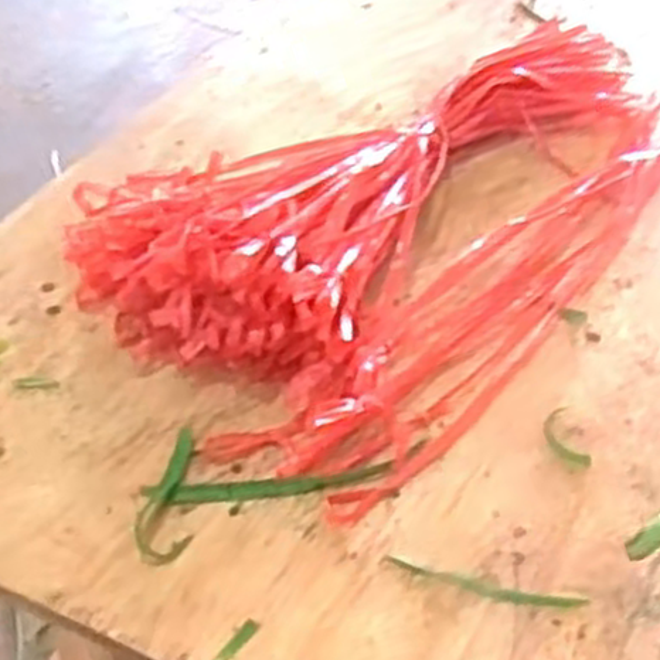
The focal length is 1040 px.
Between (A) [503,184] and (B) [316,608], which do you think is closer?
(B) [316,608]

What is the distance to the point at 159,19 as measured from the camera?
1.82m

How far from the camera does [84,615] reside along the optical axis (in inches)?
15.25

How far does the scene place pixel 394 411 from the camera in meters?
0.45

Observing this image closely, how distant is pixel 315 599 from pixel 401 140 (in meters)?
0.26

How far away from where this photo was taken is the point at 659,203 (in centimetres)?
56.6

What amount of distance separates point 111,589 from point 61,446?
76 millimetres

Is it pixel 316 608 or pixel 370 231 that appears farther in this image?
pixel 370 231

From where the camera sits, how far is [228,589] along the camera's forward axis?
392 millimetres

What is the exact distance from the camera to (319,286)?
0.44 metres

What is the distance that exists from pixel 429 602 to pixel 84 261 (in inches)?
9.08

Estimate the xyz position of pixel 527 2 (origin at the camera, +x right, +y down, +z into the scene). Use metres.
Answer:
(0.140, -0.229, 0.742)

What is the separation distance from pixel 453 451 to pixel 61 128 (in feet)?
4.12

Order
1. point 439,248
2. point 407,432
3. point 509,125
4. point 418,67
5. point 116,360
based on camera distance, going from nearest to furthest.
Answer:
point 407,432 < point 116,360 < point 439,248 < point 509,125 < point 418,67

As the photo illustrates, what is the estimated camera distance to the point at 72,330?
19.73 inches

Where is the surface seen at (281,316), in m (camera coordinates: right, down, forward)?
(-0.020, -0.005, 0.455)

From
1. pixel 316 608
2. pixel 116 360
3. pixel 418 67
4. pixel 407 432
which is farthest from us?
pixel 418 67

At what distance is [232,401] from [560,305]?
0.17 meters

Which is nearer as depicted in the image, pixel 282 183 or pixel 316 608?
pixel 316 608

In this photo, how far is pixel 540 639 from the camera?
0.37 metres

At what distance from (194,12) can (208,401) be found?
4.825ft

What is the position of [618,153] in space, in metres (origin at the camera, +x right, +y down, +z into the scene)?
(0.164, -0.100, 0.591)

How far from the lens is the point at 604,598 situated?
1.264ft
